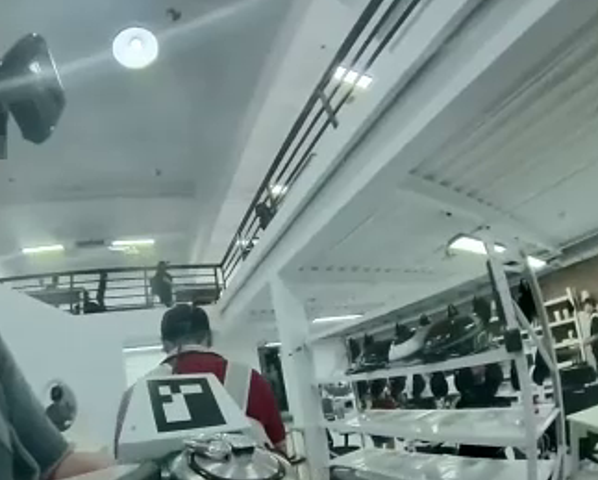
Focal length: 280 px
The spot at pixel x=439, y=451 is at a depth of 198.0 cm.
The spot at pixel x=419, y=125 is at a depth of 164.0 cm.
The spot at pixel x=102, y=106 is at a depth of 351.4 cm.
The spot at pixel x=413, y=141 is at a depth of 171.2 cm.
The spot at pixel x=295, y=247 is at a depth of 280.7 cm.
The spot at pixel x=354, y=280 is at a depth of 438.4 cm.
